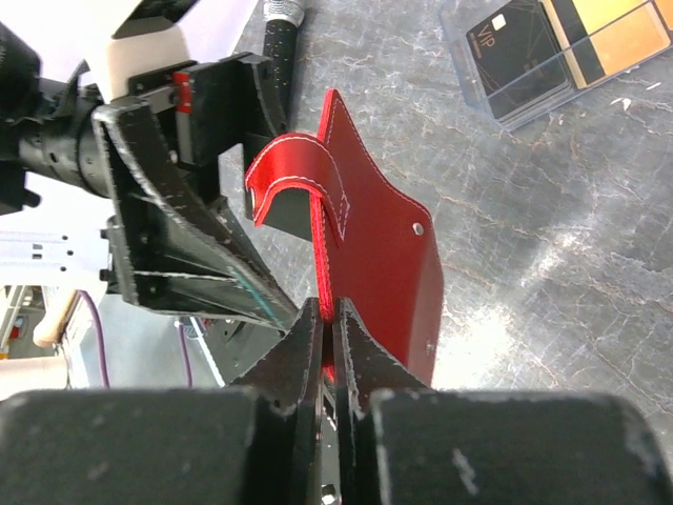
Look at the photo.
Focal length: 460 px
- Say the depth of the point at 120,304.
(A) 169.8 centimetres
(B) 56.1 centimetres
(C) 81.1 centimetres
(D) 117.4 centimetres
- (C)
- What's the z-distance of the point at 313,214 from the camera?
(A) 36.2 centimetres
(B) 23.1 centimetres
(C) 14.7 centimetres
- (C)
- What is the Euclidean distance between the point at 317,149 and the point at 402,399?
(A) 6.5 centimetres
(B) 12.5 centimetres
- (B)
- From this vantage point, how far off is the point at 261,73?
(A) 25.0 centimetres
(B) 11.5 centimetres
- (A)
